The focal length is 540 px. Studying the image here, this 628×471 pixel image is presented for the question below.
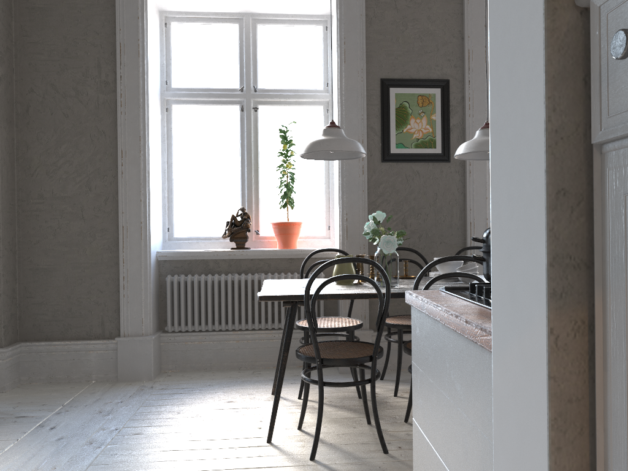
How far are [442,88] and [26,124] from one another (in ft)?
9.77

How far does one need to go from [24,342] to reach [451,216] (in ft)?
10.4

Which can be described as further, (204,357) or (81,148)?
(204,357)

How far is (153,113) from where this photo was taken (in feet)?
13.0

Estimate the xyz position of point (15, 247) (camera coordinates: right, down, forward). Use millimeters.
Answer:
(-2234, 83, 3770)

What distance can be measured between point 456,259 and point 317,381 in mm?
853

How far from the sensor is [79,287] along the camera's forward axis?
3.82 m

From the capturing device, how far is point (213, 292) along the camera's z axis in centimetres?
412

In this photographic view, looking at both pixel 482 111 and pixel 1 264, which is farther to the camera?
pixel 482 111

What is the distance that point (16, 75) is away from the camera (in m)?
3.78

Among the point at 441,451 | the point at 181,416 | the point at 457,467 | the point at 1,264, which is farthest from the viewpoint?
the point at 1,264

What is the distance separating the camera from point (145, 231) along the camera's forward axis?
384 centimetres

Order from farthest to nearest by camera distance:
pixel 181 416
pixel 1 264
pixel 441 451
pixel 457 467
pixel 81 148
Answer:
pixel 81 148, pixel 1 264, pixel 181 416, pixel 441 451, pixel 457 467

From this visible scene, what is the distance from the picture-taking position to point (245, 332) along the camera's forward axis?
13.4ft

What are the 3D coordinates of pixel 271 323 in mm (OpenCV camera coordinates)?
(-494, 658, 4059)

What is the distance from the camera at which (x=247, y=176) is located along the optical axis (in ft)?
14.1

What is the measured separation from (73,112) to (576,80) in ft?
12.8

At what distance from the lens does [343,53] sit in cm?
396

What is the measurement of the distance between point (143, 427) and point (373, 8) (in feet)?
10.5

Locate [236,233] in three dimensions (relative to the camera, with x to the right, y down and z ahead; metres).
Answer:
(-0.77, -0.02, 4.12)

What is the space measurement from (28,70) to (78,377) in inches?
85.4

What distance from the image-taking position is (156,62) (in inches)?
161
